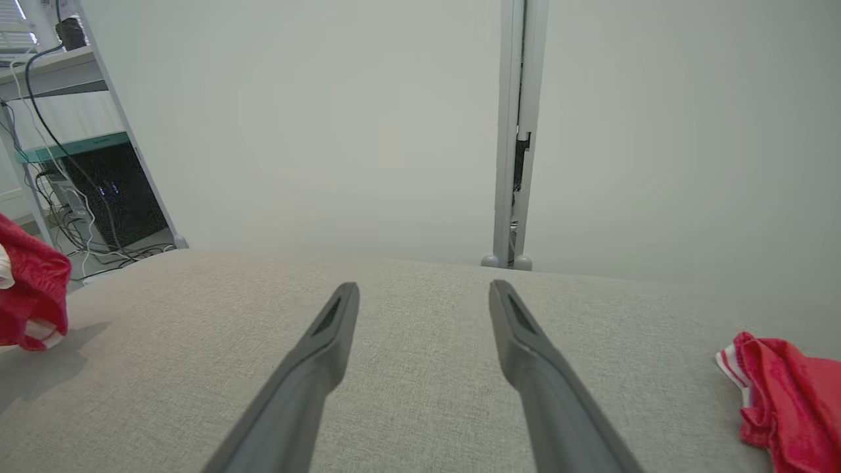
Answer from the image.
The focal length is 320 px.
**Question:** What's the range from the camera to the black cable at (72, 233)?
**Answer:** 150.2 cm

